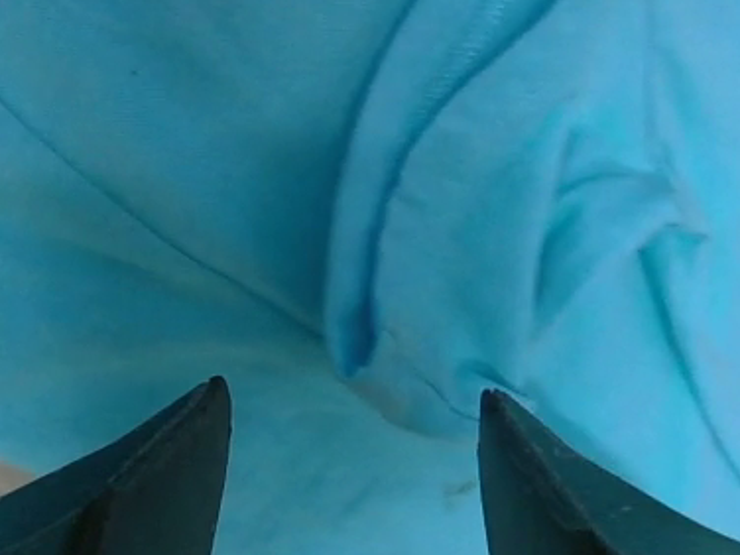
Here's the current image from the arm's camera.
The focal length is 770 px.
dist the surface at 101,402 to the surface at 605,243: 12.3cm.
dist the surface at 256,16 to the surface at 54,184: 4.9cm.
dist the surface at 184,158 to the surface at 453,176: 6.1cm.
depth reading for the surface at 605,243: 18.8cm.
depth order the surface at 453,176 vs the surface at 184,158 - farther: The surface at 453,176.
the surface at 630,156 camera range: 20.1cm.
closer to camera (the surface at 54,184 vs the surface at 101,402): The surface at 54,184.
